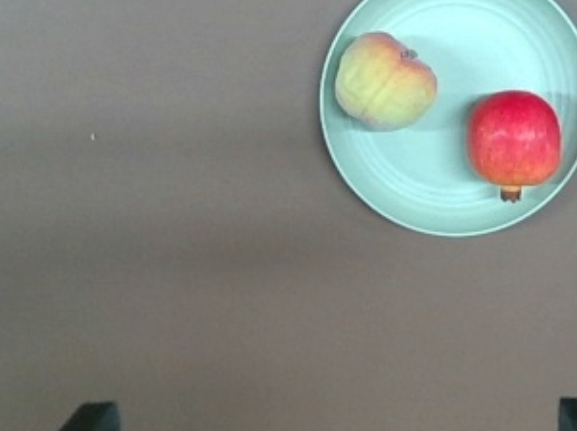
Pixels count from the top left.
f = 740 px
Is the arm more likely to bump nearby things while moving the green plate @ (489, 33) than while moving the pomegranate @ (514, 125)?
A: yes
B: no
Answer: A
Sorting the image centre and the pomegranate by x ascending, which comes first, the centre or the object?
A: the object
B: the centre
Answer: B
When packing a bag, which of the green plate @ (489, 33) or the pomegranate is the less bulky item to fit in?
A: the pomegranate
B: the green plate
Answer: A
